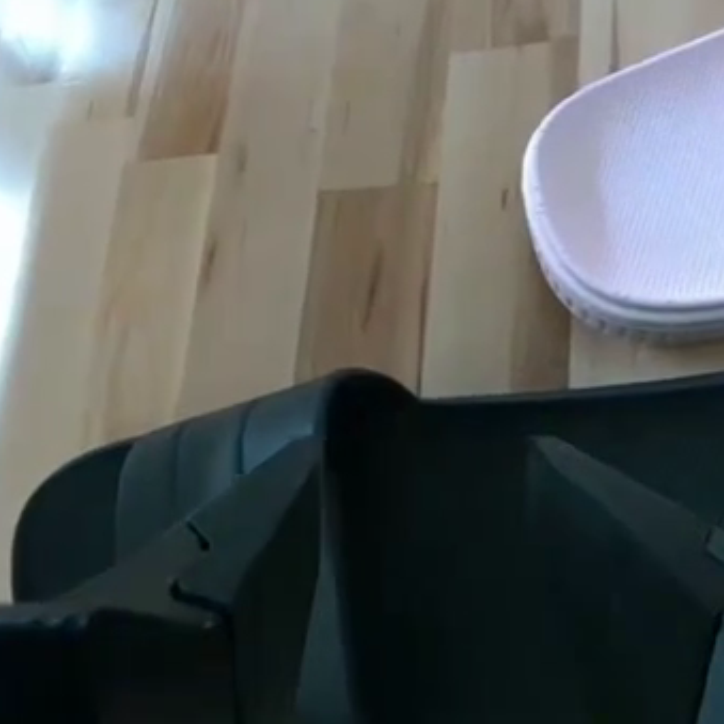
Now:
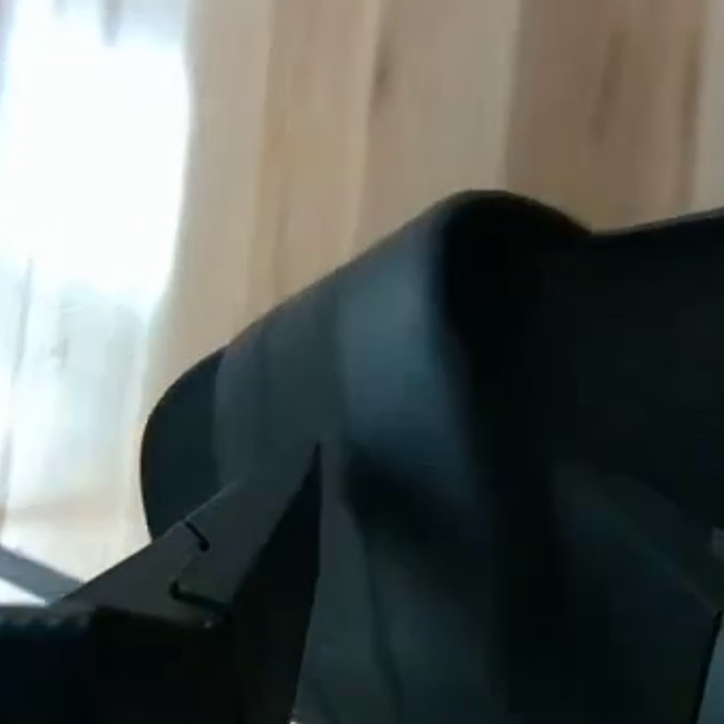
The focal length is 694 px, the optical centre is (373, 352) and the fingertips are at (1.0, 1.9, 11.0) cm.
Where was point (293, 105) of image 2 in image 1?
[132, 268]
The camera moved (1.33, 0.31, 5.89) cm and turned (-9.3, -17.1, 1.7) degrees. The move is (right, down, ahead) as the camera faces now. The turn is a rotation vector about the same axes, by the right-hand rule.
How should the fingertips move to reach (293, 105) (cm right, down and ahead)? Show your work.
Same point in image 1: (132, 268)
Lens distortion: small
Corrected for the turn = (132, 268) rotated by (9.3, 17.1, -1.7) degrees = (341, 162)
Parallax in y = 162 - 105 = 57 px
Pixels from centre = 162 - 352 = -190 px
Depth = (focal length * move down - pixels from centre * move ahead) / parallax = (694 * 0.31 - (-190) * 5.89) / 57 = (215.14 - (-1119.1)) / 57 = 1334.24 / 57 = 23.4 cm
Right of the camera = (x - centre x) * depth / focal length = (293 - 373) * 23.4 / 694 = -2.7 cm
Down from the camera = (y - centre y) * depth / focal length = (105 - 352) * 23.4 / 694 = -8.3 cm
From the fingertips = (right, down, depth) - fingertips = (-2.7, -8.3, 23.4) - (1.0, 1.9, 11.0) = (-3.7, -10.2, 12.4) cm
Would the fingertips close on that exact spot? no
